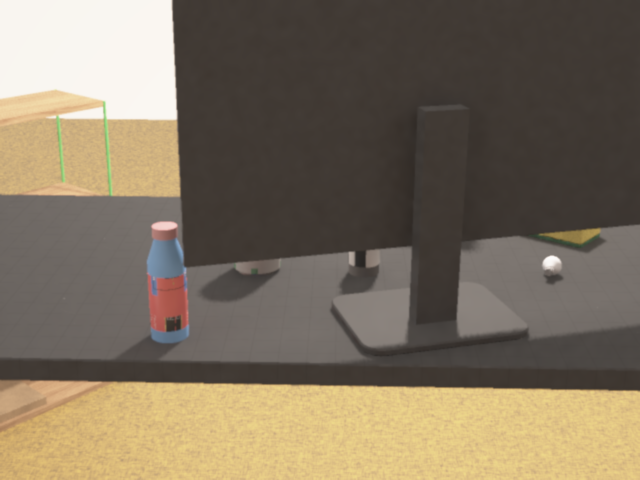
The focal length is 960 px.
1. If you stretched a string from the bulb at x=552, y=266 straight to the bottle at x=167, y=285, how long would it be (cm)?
55.8 cm
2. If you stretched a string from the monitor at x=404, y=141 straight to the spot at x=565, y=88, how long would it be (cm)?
21.4 cm
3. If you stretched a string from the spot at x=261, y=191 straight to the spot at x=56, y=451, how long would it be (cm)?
151.6 cm
